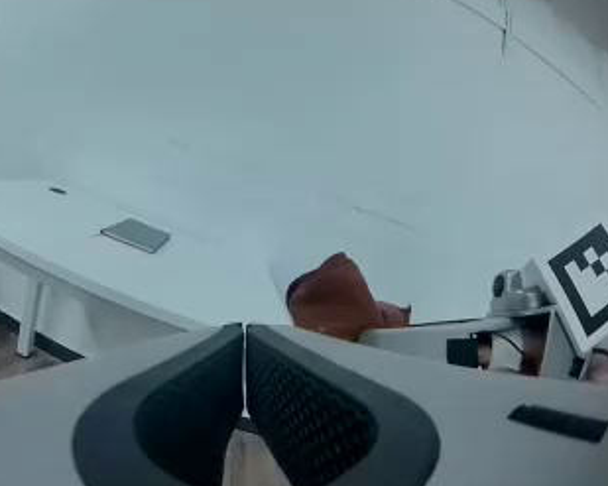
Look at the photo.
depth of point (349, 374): 8 cm.
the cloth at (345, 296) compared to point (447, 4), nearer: The cloth at (345, 296).
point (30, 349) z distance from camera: 98 cm.
